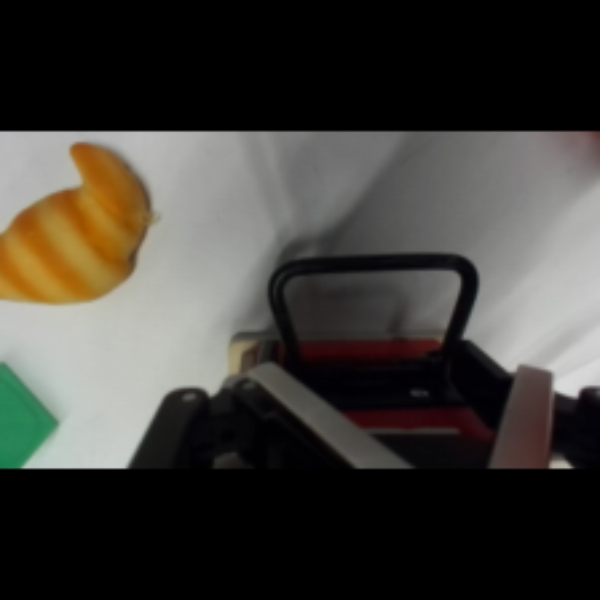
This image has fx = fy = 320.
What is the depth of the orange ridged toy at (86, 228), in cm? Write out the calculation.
True size ≈ 9.0 cm
Edges: (26, 302), (133, 171)
Size in the image = √((133 − 26)² + (302 − 171)²) = 169 px
Distance from the camera = focal length × true size ÷ size in the image = 320 × 9.0 ÷ 169 = 17.0 cm
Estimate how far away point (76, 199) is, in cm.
16.2
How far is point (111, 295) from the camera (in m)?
0.20
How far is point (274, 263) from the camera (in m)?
0.20
